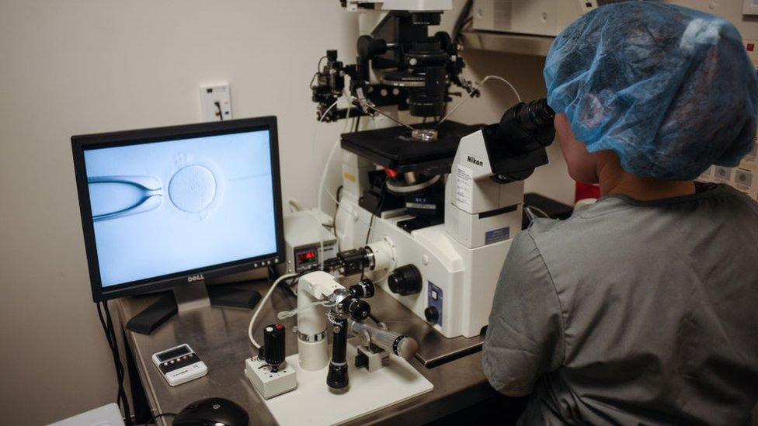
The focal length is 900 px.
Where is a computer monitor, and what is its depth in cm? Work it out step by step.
Pixel: (179, 203)
Edge pixels: (82, 226), (278, 180)
Size in the image = √((278 - 82)² + (226 - 180)²) = 201 px
Actual size ≈ 34.3 cm
Distance from the camera = focal length · actual size / size in the image = 900 · 34.3 / 201 = 153.6 cm
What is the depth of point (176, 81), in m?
1.703
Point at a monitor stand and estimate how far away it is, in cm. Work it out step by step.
Pixel: (190, 303)
Edge pixels: (126, 323), (259, 292)
Size in the image = √((259 - 126)² + (323 - 292)²) = 137 px
Actual size ≈ 24.5 cm
Distance from the camera = focal length · actual size / size in the image = 900 · 24.5 / 137 = 160.9 cm
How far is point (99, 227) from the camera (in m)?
1.489
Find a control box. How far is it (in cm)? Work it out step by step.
Pixel: (307, 240)
Edge pixels: (301, 272), (313, 210)
Size in the image = √((313 - 301)² + (272 - 210)²) = 63 px
Actual size ≈ 11.9 cm
Distance from the camera = focal length · actual size / size in the image = 900 · 11.9 / 63 = 170.0 cm
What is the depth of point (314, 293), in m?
1.388
